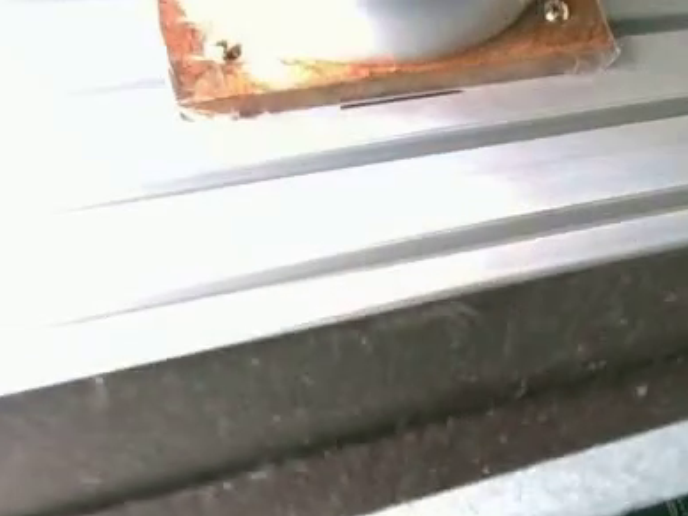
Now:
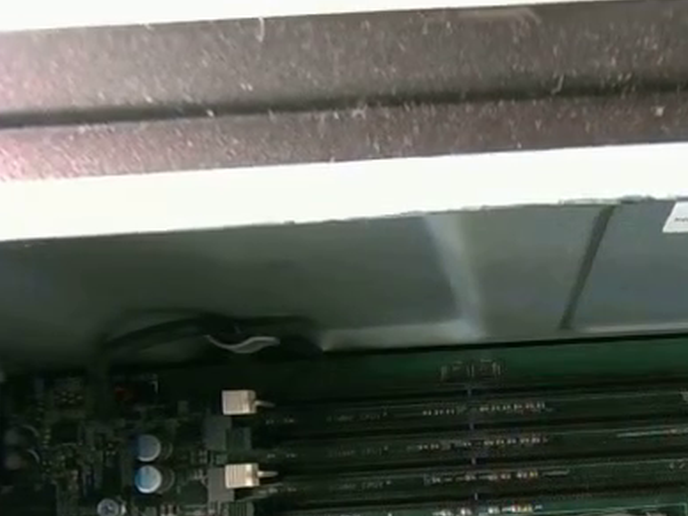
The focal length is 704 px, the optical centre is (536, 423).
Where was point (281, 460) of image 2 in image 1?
out of view
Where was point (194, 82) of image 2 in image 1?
[3, 490]
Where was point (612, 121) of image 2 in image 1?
[592, 417]
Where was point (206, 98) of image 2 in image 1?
[26, 508]
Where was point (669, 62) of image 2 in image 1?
[643, 338]
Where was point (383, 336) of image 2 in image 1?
out of view
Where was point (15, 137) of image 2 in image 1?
out of view
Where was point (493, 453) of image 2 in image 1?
out of view
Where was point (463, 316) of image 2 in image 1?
out of view
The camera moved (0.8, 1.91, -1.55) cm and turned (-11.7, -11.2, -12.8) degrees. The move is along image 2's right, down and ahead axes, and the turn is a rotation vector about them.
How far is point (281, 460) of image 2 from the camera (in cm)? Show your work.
Match in image 1: out of view, so can't triangulate
Estimated depth ≈ 20.6 cm
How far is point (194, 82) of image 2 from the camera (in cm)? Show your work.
Match in image 1: (3, 490)
Lens distortion: too large to triangulate
Estimated depth ≈ 6.2 cm
